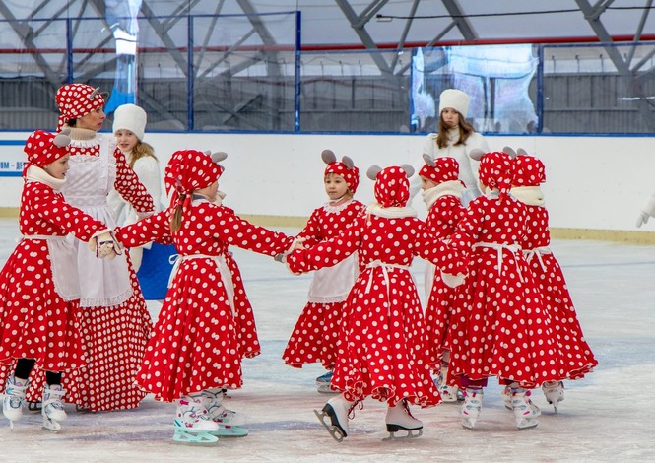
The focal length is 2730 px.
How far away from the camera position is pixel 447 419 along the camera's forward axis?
10701 millimetres

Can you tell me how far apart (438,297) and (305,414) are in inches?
27.6

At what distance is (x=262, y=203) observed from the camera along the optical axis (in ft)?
103

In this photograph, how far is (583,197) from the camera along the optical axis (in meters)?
28.1

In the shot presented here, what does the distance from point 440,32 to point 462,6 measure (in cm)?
71

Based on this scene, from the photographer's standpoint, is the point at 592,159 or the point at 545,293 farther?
the point at 592,159

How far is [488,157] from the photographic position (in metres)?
10.6

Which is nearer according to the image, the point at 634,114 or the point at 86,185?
the point at 86,185

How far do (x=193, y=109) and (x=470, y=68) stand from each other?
4.31 m

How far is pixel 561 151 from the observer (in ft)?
92.7

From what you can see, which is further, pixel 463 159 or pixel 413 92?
pixel 413 92

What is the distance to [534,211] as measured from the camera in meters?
10.7

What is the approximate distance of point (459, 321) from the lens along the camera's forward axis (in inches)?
413

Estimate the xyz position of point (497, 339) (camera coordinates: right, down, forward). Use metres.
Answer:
(0.63, 0.40, 10.16)

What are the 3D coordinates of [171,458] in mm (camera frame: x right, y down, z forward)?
(-518, 755, 9082)

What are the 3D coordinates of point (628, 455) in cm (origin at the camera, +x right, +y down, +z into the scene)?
(102, 76, 927)

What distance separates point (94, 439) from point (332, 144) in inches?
827

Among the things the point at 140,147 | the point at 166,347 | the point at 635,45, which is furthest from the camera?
the point at 635,45

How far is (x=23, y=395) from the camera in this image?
1006cm

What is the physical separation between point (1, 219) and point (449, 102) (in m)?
19.8

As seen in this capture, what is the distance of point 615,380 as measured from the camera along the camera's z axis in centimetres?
1234

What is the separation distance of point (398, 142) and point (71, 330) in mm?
19862

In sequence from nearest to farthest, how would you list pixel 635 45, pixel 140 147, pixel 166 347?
pixel 166 347
pixel 140 147
pixel 635 45
